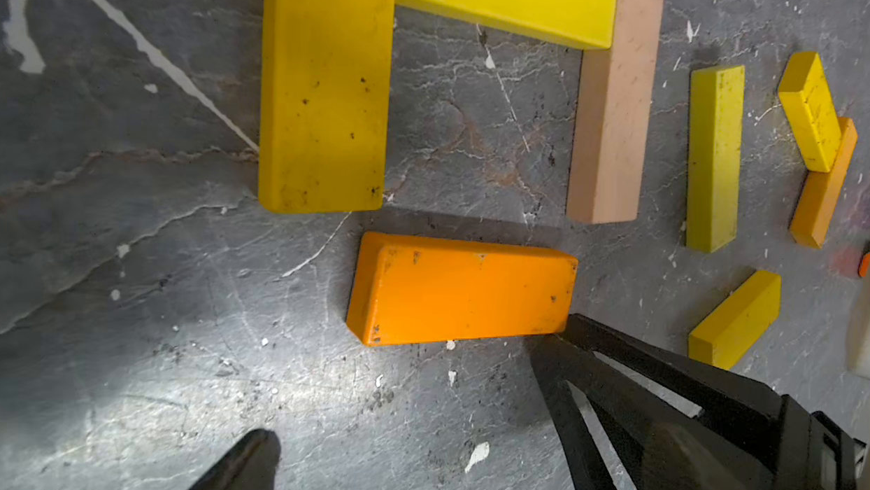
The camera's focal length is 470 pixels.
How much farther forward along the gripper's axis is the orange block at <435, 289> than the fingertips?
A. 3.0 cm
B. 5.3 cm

B.

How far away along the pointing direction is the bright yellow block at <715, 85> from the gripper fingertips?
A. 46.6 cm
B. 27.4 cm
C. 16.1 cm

C.

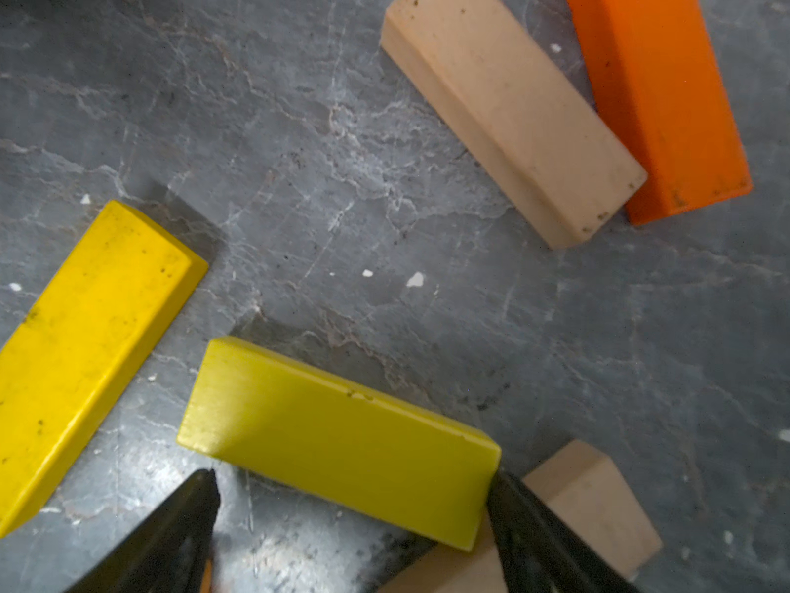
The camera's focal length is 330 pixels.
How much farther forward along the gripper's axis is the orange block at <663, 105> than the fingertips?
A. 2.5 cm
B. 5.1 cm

B.

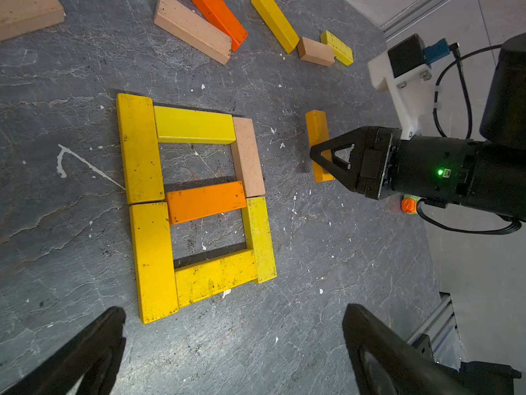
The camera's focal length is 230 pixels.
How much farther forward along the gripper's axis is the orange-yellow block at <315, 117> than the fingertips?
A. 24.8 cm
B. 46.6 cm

A.

